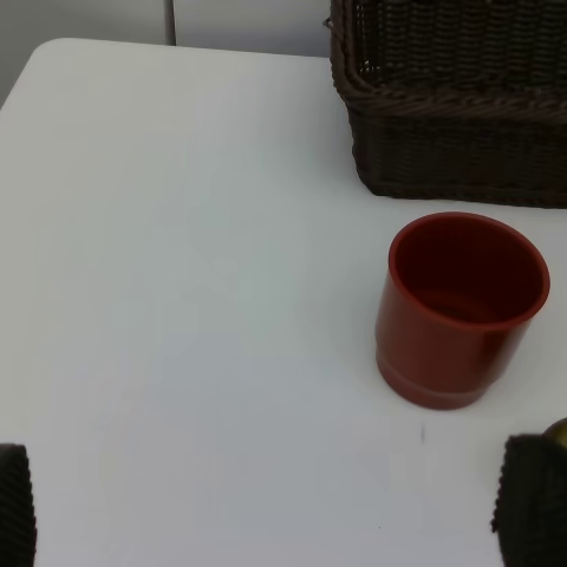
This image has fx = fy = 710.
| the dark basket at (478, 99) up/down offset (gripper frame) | up by 0.4 in |
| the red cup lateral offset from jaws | right by 5.1 in |
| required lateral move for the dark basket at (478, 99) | right |
